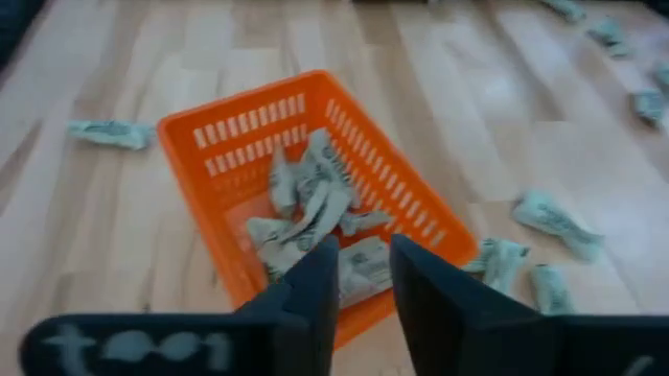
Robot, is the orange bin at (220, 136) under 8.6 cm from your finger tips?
no
